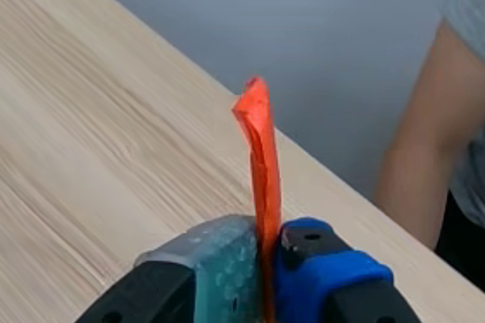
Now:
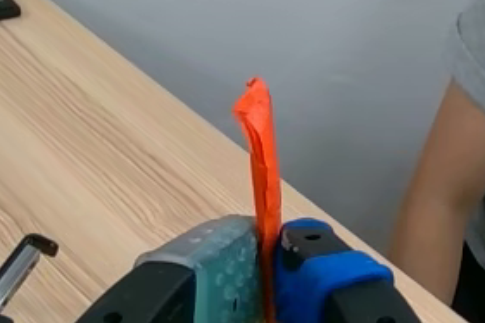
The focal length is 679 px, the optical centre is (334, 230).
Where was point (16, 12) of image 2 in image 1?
out of view
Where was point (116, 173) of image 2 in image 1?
[89, 106]
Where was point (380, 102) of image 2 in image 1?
[366, 46]
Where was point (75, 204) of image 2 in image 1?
[45, 137]
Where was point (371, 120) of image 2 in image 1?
[357, 64]
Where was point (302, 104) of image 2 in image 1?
[286, 46]
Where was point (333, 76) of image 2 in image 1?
[319, 17]
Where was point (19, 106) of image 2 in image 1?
out of view
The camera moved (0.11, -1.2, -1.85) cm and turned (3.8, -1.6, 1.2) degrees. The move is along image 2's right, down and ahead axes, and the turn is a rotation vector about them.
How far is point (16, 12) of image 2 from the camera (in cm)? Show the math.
Match in image 1: out of view, so can't triangulate
Depth by eye: about 73.9 cm
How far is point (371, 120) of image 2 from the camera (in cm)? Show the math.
Match in image 1: (357, 64)
Lens distortion: small
With the camera's turn undone = (357, 64) rotated by (-3.8, 1.6, -1.2) degrees = (373, 110)
Parallax in y = 110 - 120 = -10 px
Pixels from centre = 110 - 230 = -120 px
Depth = (focal length * move down - pixels from centre * move ahead) / parallax = (679 * (-1.2) - (-120) * (-1.85)) / (-10) = (-814.8 - 222) / (-10) = -1036.8 / (-10) = 103.7 cm
